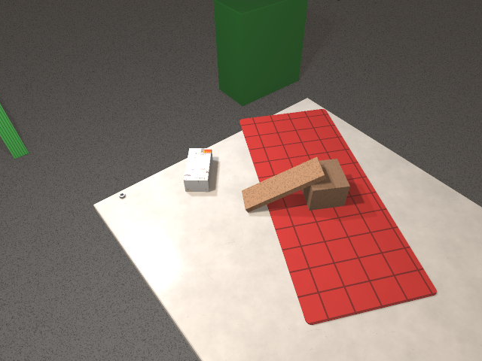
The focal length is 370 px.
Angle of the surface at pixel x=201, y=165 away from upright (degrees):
90 deg
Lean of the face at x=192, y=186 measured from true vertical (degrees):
0 deg
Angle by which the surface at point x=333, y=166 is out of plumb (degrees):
90 deg
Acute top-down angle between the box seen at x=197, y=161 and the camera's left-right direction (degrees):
89 deg
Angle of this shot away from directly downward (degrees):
44 deg
